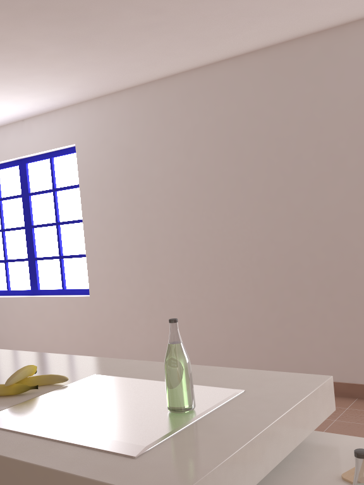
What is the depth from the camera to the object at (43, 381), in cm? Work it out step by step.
Opposite edges: (18, 382), (68, 378)
Real size across the view ≈ 16.0 cm
Apparent size = √((68 - 18)² + (382 - 378)²) = 50 px
Focal length ≈ 560 px
Distance = focal length · real size / apparent size = 560 · 16.0 / 50 = 179.2 cm
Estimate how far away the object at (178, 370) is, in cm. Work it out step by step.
Opposite edges: (175, 318), (181, 411)
Real size across the view ≈ 23.5 cm
Apparent size = √((181 - 175)² + (411 - 318)²) = 93 px
Distance = focal length · real size / apparent size = 560 · 23.5 / 93 = 141.5 cm
